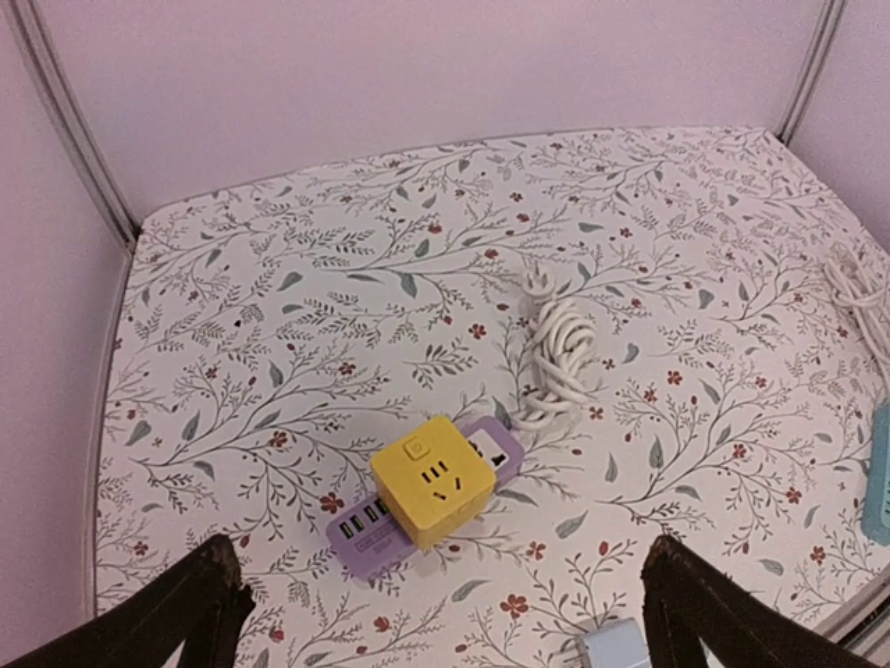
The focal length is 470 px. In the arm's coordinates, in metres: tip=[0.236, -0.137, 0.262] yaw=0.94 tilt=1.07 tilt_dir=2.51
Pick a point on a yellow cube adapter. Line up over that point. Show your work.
Yellow cube adapter: at (434, 480)
Spot straight below the gripper: (439, 611)
Error right in the picture ≈ -0.004 m
Error up in the picture ≈ 0.076 m
Picture right, in the arm's axes = (cos(yaw), sin(yaw)) = (cos(0.94), sin(0.94)) = (0.590, 0.808)
Picture up, in the arm's axes = (-sin(yaw), cos(yaw)) = (-0.808, 0.590)
Move = error right × picture right + error up × picture up = -0.004 × (0.590, 0.808) + 0.076 × (-0.808, 0.590) = (-0.064, 0.042) m
New position = tip + move = (0.236, -0.137) + (-0.064, 0.042) = (0.172, -0.095) m
Distance to move = √((-0.064)² + 0.042²) = 0.077 m
Lined up before the move (within 0.02 m)? 0.077 ≥ 0.02, so no
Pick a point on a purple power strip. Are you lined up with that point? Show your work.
Purple power strip: at (369, 542)
Spot straight below the gripper: (439, 611)
Error right in the picture ≈ -0.050 m
Error up in the picture ≈ 0.048 m
Picture right, in the arm's axes = (cos(yaw), sin(yaw)) = (cos(0.94), sin(0.94)) = (0.590, 0.808)
Picture up, in the arm's axes = (-sin(yaw), cos(yaw)) = (-0.808, 0.590)
Move = error right × picture right + error up × picture up = -0.050 × (0.590, 0.808) + 0.048 × (-0.808, 0.590) = (-0.068, -0.012) m
New position = tip + move = (0.236, -0.137) + (-0.068, -0.012) = (0.168, -0.149) m
Distance to move = √((-0.068)² + (-0.012)²) = 0.069 m
Lined up (within 0.02 m)? 0.069 ≥ 0.02, so no
